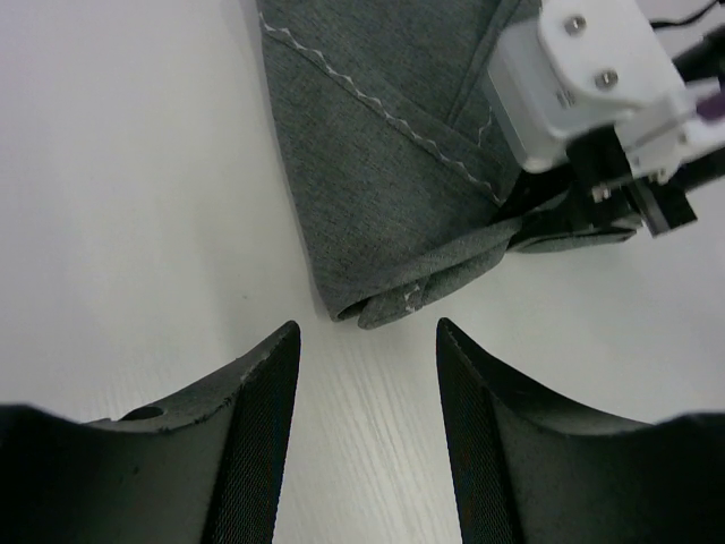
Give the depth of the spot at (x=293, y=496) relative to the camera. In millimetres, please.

I'd say 230 millimetres.

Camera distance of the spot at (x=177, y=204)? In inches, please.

Roughly 9.7 inches.

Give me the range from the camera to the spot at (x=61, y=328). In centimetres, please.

Estimated at 21.7 centimetres.

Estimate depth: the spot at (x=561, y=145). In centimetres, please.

Estimated at 13.7 centimetres.

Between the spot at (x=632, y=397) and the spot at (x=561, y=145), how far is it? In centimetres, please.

About 24.7 centimetres.

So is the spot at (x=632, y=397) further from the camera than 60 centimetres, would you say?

no

